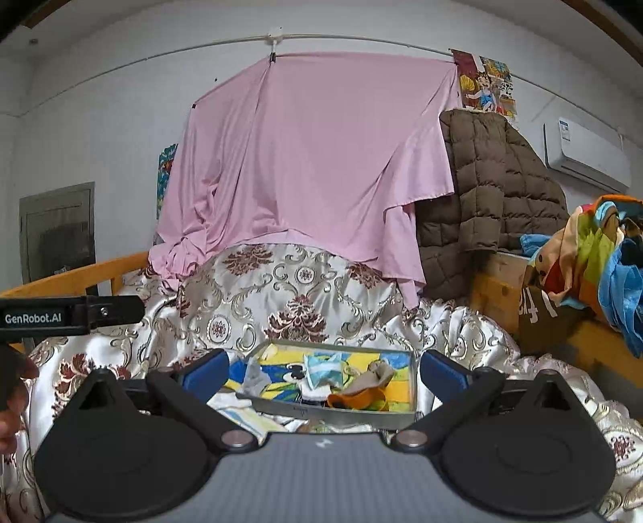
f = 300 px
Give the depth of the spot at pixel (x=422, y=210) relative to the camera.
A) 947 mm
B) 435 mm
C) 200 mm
A
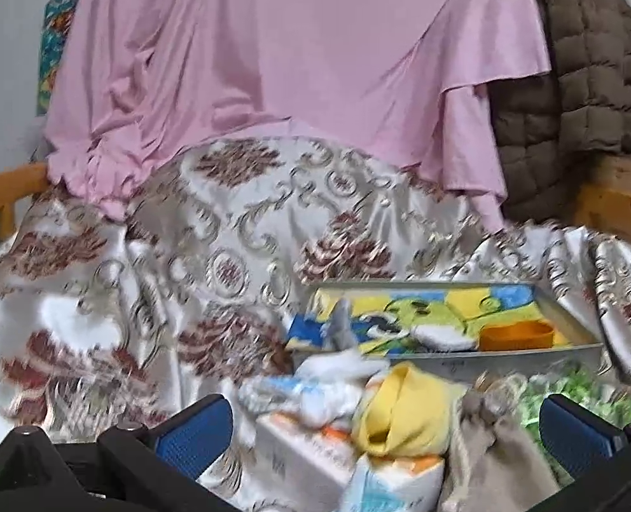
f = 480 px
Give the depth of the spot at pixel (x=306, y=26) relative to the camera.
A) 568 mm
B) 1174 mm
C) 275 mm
B
